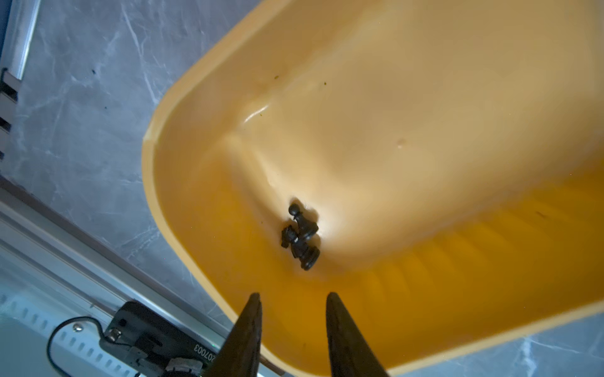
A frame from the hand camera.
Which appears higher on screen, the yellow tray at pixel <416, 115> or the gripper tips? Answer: The yellow tray at pixel <416, 115>.
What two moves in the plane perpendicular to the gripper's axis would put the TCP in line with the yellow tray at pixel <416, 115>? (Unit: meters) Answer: Right 0.076 m, up 0.065 m.
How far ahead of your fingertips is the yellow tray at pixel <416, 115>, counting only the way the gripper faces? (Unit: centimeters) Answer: 7.0 cm.
